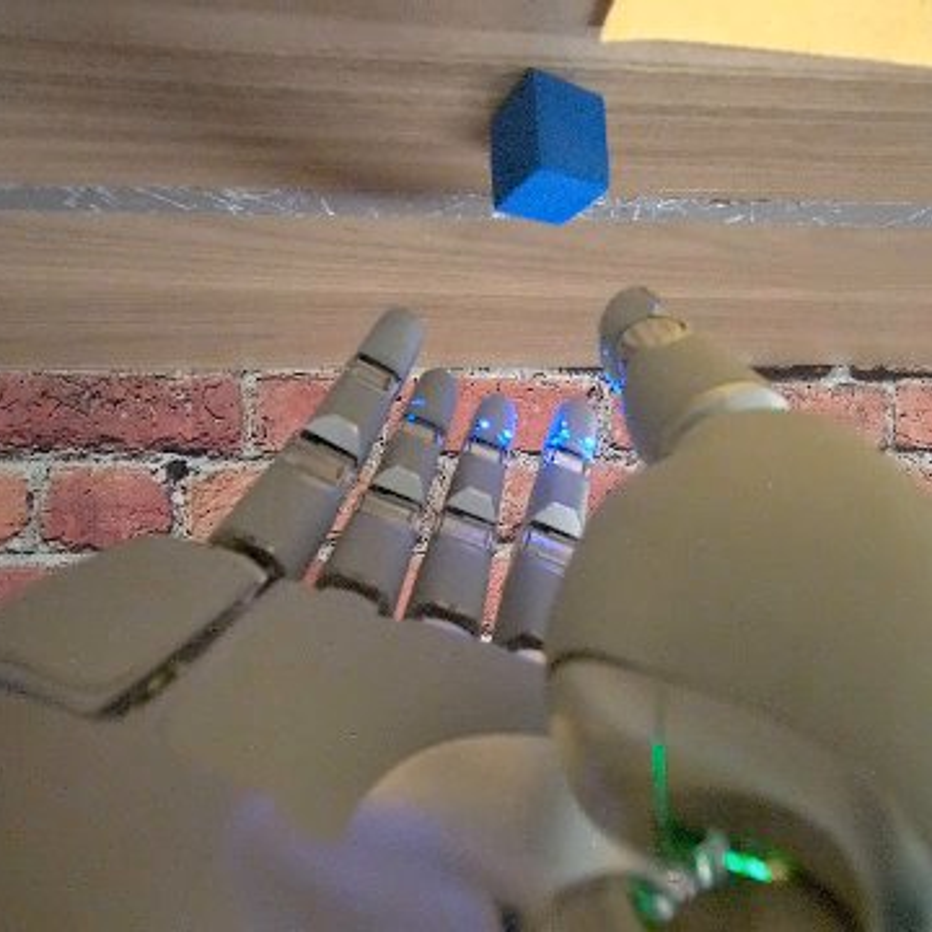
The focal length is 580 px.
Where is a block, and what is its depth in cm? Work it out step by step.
Position in the image: (550, 143)
Edges: (490, 147), (607, 147)
Apparent size = 607 - 490 = 117 px
Actual size ≈ 3.5 cm
Distance = focal length × actual size / apparent size = 580 × 3.5 / 117 = 17.4 cm
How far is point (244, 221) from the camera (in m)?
0.23
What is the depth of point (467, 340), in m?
0.41
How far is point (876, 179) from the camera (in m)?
0.22
